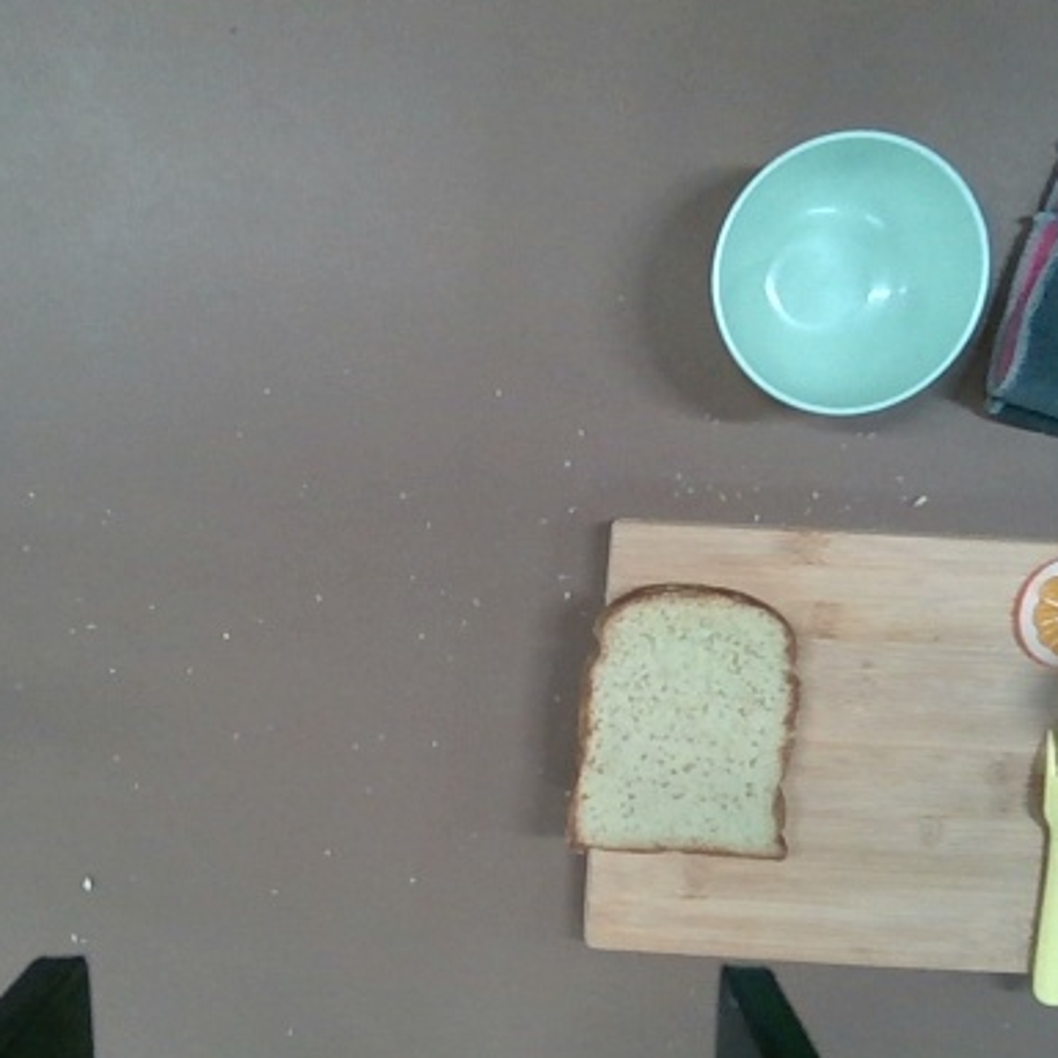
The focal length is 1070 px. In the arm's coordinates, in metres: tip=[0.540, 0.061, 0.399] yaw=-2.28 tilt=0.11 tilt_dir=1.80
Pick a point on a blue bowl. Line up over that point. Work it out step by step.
Blue bowl: at (852, 252)
Going straight down, the gripper lands at: (503, 561)
Error right in the picture ≈ 0.165 m
Error up in the picture ≈ 0.150 m
Picture right, in the arm's axes = (cos(yaw), sin(yaw)) = (cos(-2.28), sin(-2.28)) = (-0.651, -0.759)
Picture up, in the arm's axes = (-sin(yaw), cos(yaw)) = (0.759, -0.651)
Move = error right · picture right + error up · picture up = 0.165 · (-0.651, -0.759) + 0.150 · (0.759, -0.651) = (0.006, -0.223) m
Goal = tip + move = (0.540, 0.061) + (0.006, -0.223) = (0.546, -0.162) m
Distance to move = √(0.006² + (-0.223)²) = 0.223 m
Lined up to begin with (within 0.02 m)? 0.223 ≥ 0.02, so no
